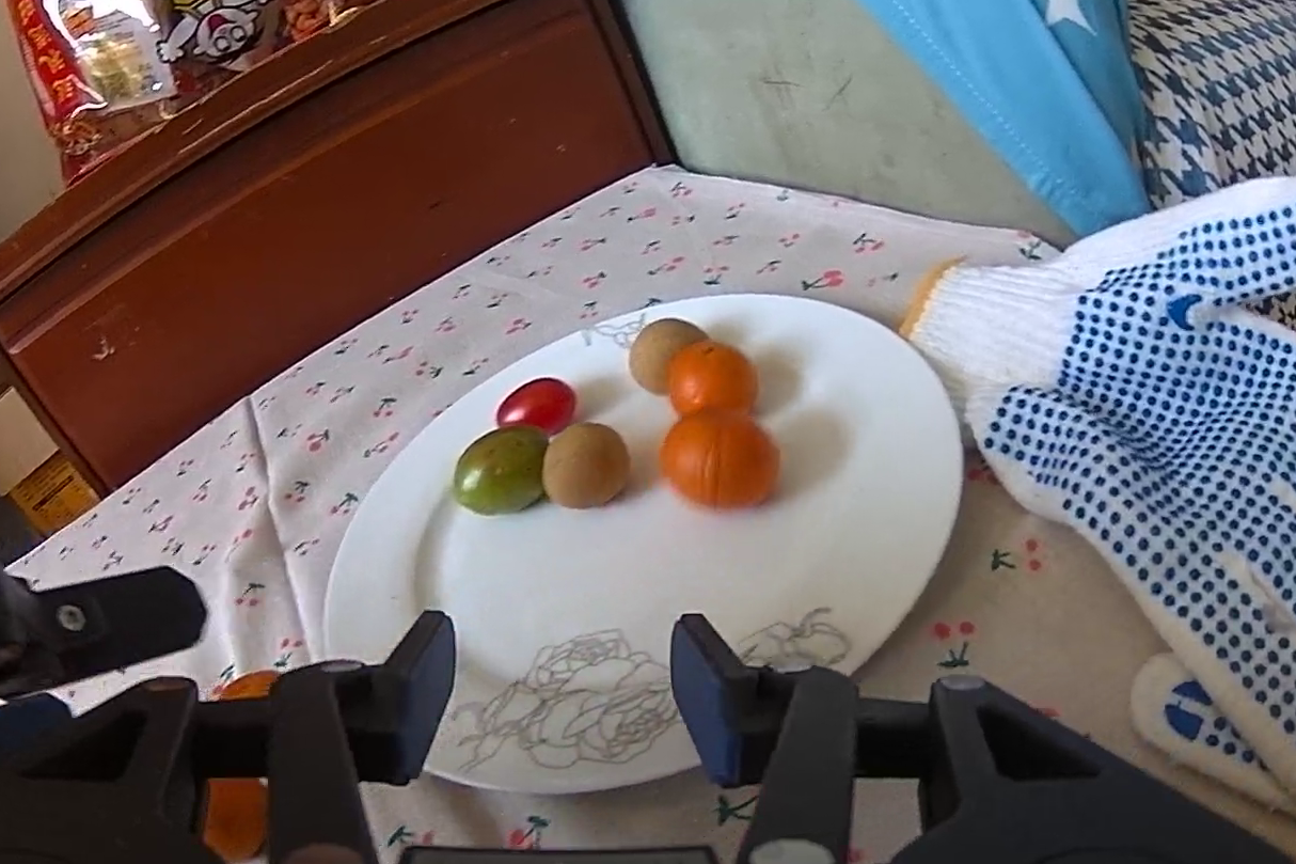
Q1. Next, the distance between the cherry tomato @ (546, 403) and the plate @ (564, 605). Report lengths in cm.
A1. 8.4 cm

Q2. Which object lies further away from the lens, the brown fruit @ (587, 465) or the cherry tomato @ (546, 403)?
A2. the cherry tomato

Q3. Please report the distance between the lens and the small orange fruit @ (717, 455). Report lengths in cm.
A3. 21.3 cm

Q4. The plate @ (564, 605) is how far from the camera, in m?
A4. 0.222 m

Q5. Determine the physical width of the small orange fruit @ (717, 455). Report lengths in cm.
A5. 3.3 cm

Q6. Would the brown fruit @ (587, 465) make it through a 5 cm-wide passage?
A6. yes

